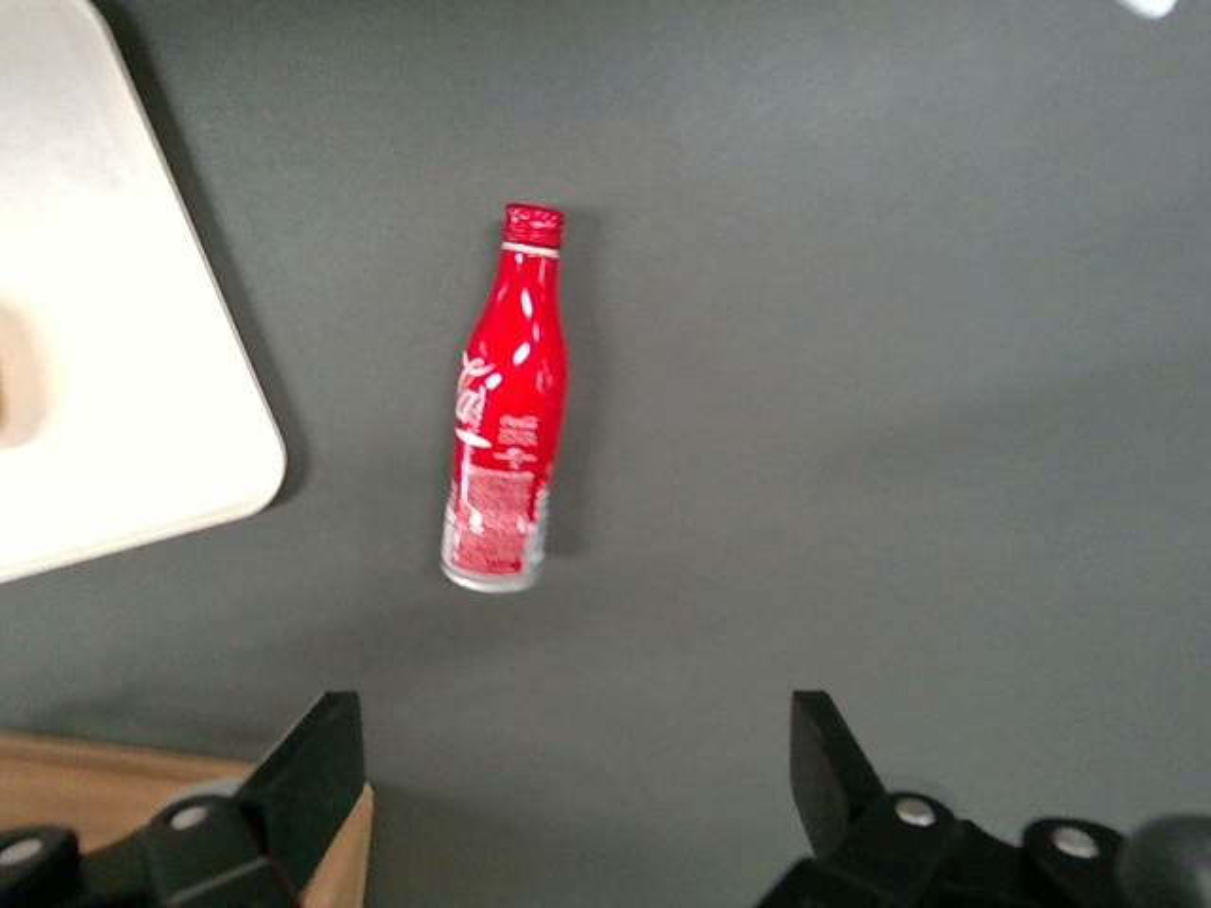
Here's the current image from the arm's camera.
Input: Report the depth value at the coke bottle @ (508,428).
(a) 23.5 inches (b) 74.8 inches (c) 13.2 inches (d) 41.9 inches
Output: c
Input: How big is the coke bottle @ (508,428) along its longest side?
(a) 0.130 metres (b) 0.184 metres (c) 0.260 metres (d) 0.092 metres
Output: b
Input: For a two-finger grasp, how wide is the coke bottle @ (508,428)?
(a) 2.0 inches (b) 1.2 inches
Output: a
